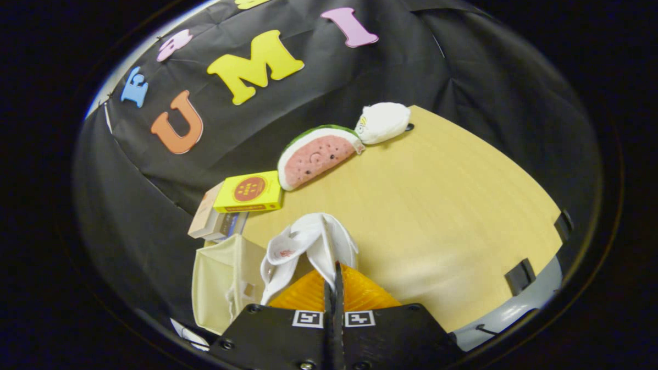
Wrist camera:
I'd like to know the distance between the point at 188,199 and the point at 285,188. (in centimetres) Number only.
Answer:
78.6
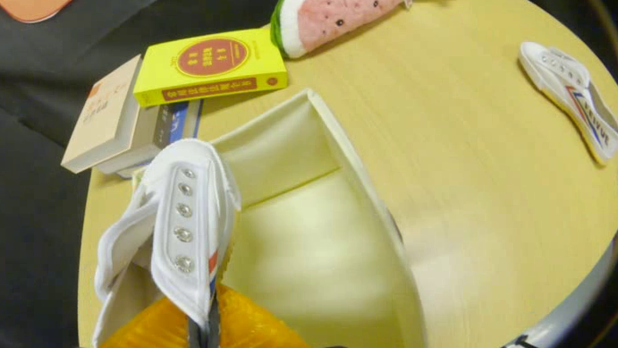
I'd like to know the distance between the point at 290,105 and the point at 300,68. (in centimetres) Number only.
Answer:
33.3
